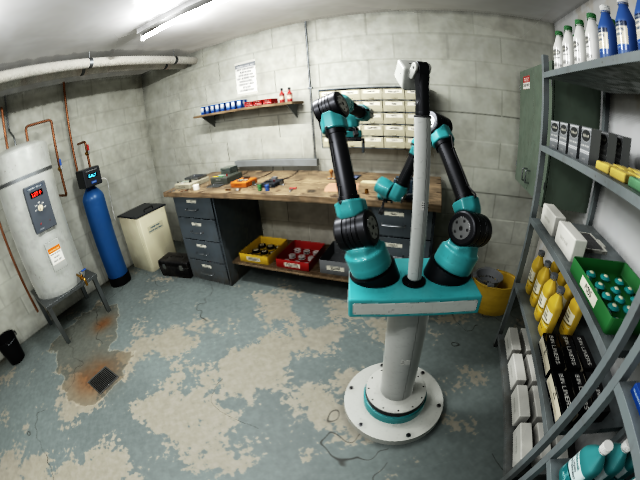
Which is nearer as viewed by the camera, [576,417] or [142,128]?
[576,417]

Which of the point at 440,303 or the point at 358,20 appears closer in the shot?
the point at 440,303

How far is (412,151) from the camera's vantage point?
121.1 centimetres

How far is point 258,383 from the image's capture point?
5.274ft

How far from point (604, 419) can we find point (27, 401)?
129.10 inches

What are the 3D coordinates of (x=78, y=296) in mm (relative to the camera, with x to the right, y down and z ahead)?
(-2540, 594, 2380)

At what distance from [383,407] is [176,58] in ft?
10.16

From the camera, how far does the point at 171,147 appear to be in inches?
117.87

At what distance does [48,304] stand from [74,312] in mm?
639

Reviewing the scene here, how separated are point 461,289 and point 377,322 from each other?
45.51 inches

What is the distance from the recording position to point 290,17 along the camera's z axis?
1808 mm

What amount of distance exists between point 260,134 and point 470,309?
2.26 metres

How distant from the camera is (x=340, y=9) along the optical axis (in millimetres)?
1685

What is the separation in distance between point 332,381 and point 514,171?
1.95m

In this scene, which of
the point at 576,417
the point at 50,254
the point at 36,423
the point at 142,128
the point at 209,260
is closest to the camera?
the point at 576,417

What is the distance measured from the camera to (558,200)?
4.145 ft

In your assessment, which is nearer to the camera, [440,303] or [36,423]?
[440,303]

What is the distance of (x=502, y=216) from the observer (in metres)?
2.05

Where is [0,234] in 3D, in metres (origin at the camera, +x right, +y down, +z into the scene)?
(-2.797, -0.048, 1.529)

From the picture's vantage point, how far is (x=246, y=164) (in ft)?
8.73

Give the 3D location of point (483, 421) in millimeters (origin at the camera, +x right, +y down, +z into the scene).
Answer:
(860, 955, 1203)

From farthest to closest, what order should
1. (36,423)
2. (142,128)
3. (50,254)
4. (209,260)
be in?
(142,128)
(209,260)
(50,254)
(36,423)

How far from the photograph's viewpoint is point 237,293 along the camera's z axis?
2.48 meters
